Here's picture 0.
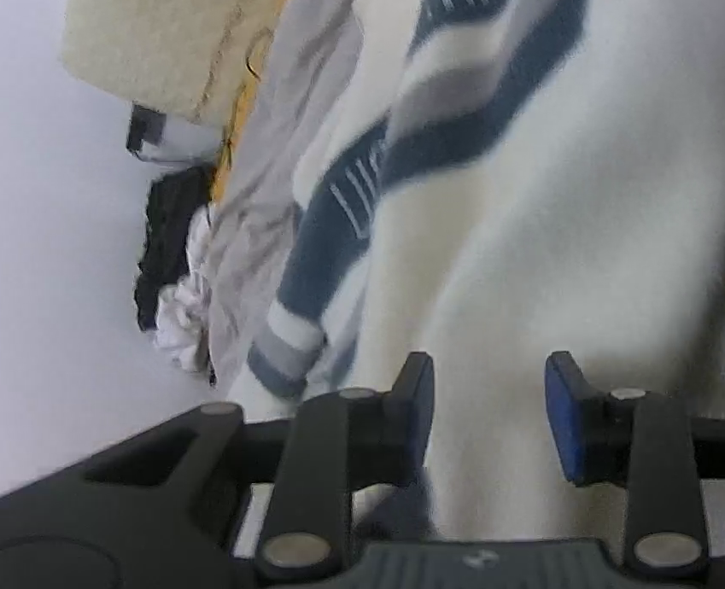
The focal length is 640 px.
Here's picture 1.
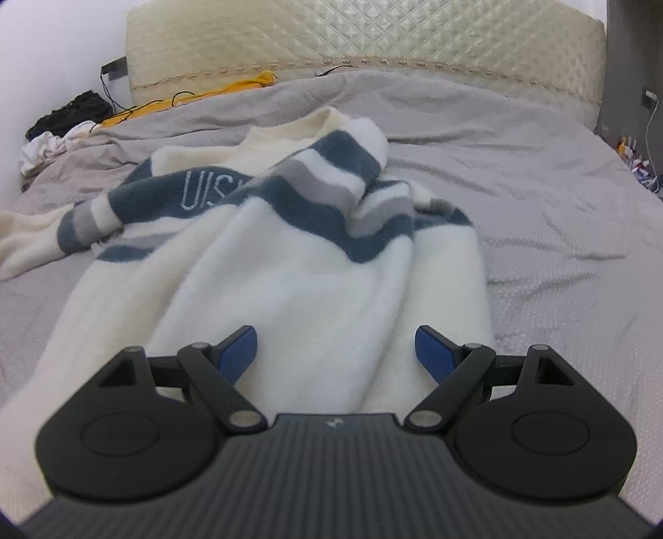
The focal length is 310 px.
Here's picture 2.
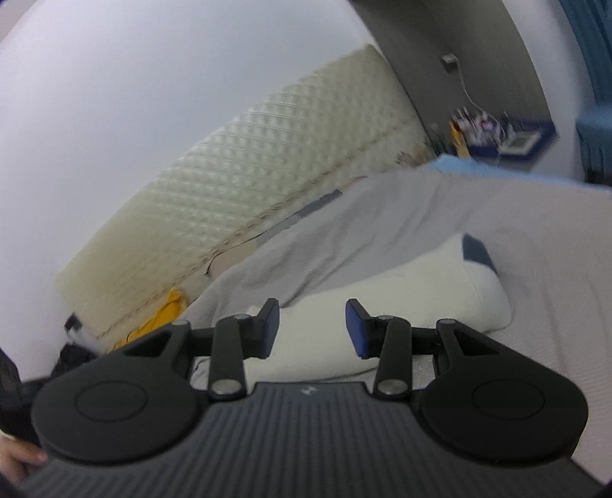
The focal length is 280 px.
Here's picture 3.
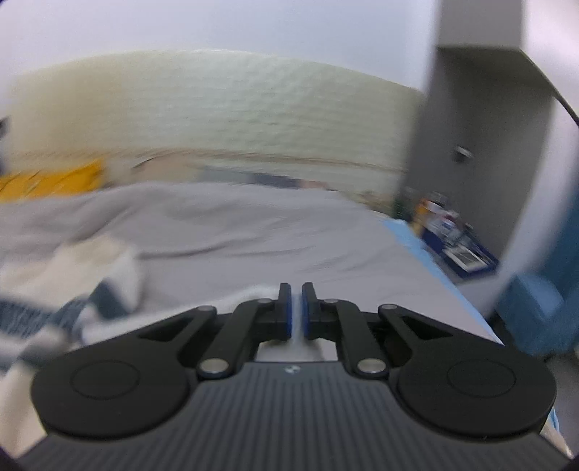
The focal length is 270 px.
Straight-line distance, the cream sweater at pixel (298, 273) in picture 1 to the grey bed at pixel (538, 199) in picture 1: 14.8 in.
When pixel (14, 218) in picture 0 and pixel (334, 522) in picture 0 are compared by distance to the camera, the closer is pixel (334, 522) in picture 0.
